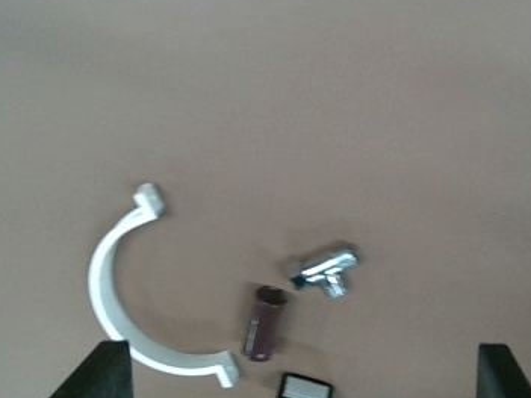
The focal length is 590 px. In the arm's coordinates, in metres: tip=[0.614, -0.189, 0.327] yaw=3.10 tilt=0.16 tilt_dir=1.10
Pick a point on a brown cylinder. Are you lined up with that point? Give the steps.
Brown cylinder: at (270, 298)
Spot straight below the gripper: (353, 138)
Error right in the image ≈ -0.075 m
Error up in the image ≈ -0.140 m
Image right, in the arm's axes = (cos(yaw), sin(yaw)) = (cos(3.10), sin(3.10)) = (-0.999, 0.042)
Image up, in the arm's axes = (-sin(yaw), cos(yaw)) = (-0.042, -0.999)
Move = error right × image right + error up × image up = -0.075 × (-0.999, 0.042) + (-0.140) × (-0.042, -0.999) = (0.081, 0.137) m
Target = tip + move = (0.614, -0.189) + (0.081, 0.137) = (0.695, -0.052) m
Distance to move = √(0.081² + 0.137²) = 0.159 m
Lined up (within 0.02 m)? 0.159 ≥ 0.02, so no
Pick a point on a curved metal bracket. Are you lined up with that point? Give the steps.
Curved metal bracket: at (115, 321)
Spot straight below the gripper: (353, 138)
Error right in the image ≈ -0.219 m
Error up in the image ≈ -0.167 m
Image right, in the arm's axes = (cos(yaw), sin(yaw)) = (cos(3.10), sin(3.10)) = (-0.999, 0.042)
Image up, in the arm's axes = (-sin(yaw), cos(yaw)) = (-0.042, -0.999)
Move = error right × image right + error up × image up = -0.219 × (-0.999, 0.042) + (-0.167) × (-0.042, -0.999) = (0.226, 0.158) m
Target = tip + move = (0.614, -0.189) + (0.226, 0.158) = (0.840, -0.031) m
Distance to move = √(0.226² + 0.158²) = 0.276 m
Lined up (within 0.02 m)? 0.276 ≥ 0.02, so no
